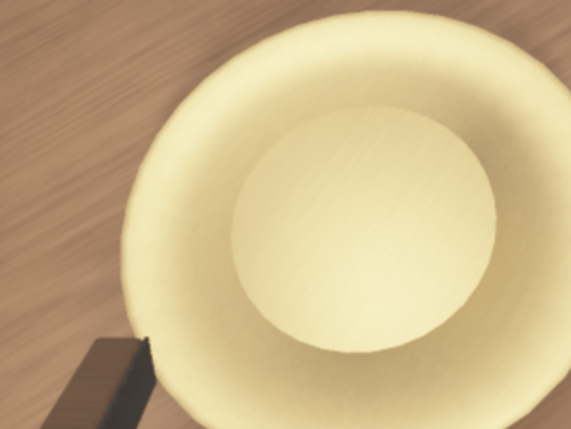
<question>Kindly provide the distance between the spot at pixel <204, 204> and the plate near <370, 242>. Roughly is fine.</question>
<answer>7 cm</answer>
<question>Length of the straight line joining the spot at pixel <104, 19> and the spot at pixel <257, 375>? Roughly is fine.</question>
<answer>21 cm</answer>
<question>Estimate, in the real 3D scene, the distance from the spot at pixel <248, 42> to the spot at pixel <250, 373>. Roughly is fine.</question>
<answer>16 cm</answer>
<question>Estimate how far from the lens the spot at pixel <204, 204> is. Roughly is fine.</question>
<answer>25 cm</answer>
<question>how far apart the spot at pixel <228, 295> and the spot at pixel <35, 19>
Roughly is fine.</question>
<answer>21 cm</answer>
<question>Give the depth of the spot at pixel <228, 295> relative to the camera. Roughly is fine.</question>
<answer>24 cm</answer>
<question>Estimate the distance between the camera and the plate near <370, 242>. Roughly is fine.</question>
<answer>23 cm</answer>
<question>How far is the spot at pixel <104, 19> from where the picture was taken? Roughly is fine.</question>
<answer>33 cm</answer>
